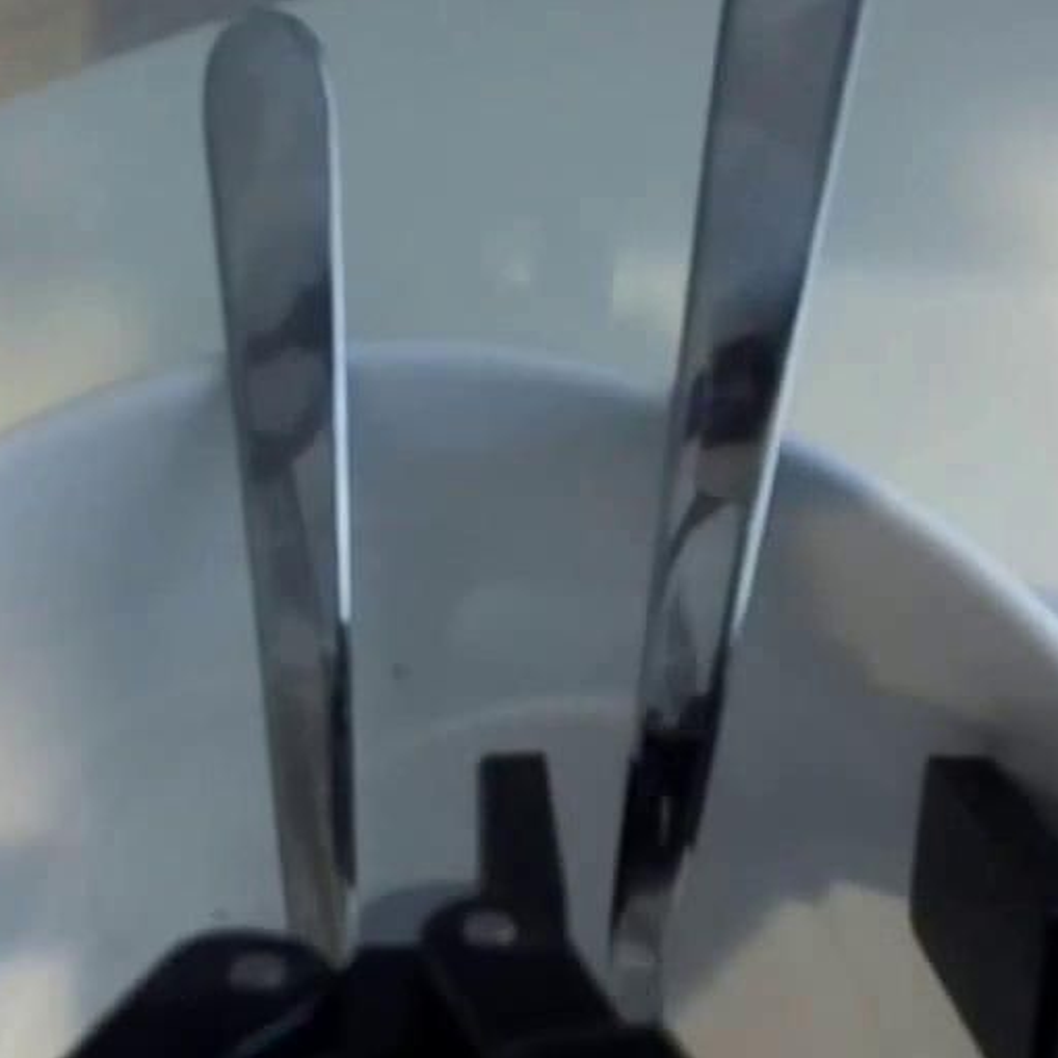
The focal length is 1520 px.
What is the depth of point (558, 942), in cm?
12.5
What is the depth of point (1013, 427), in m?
0.200
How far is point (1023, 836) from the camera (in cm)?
14.4
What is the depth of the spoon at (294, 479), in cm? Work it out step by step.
True size ≈ 1.1 cm
Opposite edges: (240, 485), (348, 475)
Size in pixels = √((348 − 240)² + (485 − 475)²) = 108 px
Distance from the camera = focal length × true size / size in pixels = 1520 × 1.1 / 108 = 15.5 cm
